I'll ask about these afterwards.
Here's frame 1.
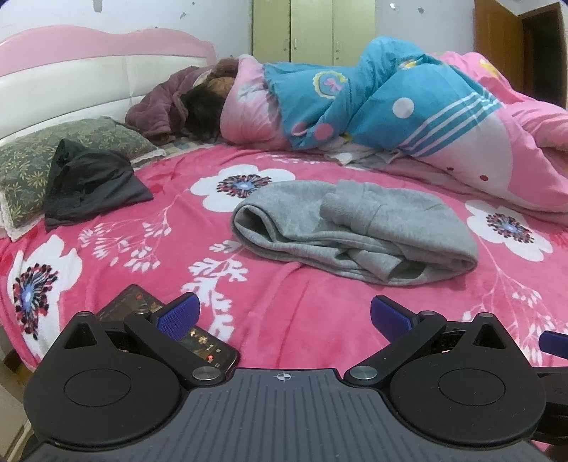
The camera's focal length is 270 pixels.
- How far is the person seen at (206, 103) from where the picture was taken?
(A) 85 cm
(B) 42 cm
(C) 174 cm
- A
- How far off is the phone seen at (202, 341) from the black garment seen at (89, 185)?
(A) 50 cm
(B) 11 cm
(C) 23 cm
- A
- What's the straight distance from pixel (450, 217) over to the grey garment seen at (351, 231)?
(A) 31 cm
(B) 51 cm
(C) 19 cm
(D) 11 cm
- C
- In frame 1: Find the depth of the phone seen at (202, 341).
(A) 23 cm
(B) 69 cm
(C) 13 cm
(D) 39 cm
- A
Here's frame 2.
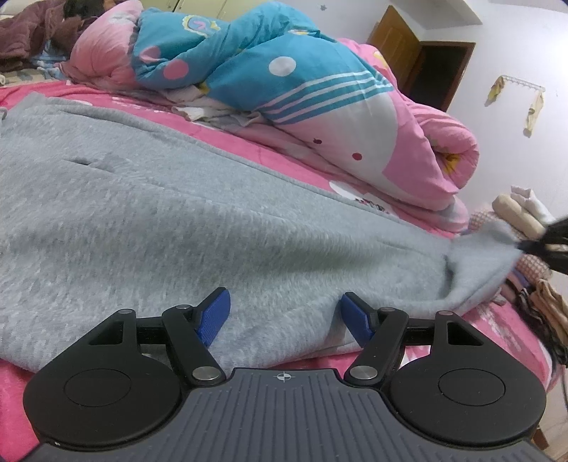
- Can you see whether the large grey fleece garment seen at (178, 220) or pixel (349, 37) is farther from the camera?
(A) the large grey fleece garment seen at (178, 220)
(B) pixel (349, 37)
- B
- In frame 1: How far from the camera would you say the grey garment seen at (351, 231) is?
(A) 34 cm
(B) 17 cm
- A
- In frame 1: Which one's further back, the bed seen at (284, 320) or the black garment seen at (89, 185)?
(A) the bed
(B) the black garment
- B
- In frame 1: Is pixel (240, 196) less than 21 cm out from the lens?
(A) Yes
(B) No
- B
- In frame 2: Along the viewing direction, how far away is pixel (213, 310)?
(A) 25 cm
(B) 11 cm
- B
